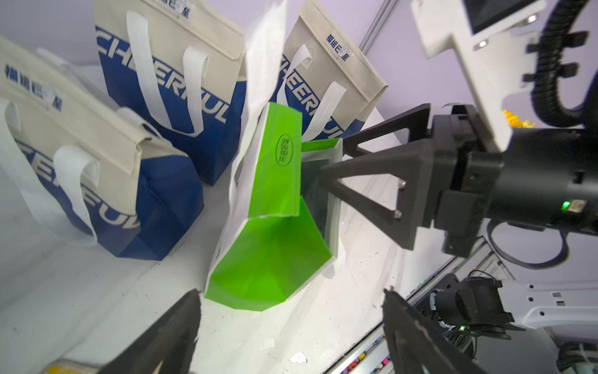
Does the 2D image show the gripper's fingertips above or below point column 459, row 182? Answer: The gripper's fingertips appear below point column 459, row 182 in the 2D image.
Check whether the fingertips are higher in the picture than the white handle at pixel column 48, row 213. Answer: No.
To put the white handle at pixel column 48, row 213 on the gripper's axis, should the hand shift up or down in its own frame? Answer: It's down.
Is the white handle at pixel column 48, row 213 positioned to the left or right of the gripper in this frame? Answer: Left, I think.
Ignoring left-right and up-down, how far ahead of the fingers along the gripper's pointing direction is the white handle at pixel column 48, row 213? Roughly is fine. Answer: 13 centimeters more.
